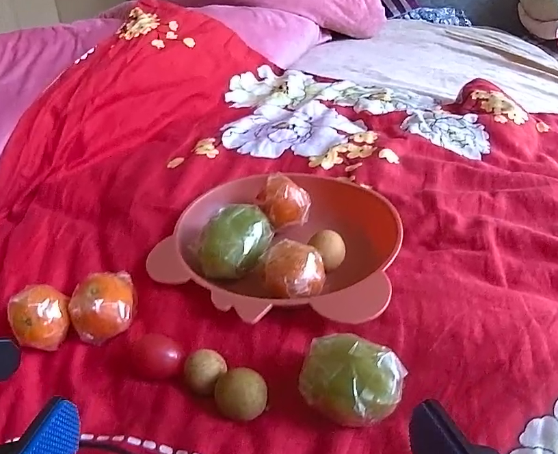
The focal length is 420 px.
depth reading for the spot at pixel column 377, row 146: 38.9 cm
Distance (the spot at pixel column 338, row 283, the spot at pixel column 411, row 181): 14.5 cm
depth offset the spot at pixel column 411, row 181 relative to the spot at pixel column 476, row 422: 18.1 cm
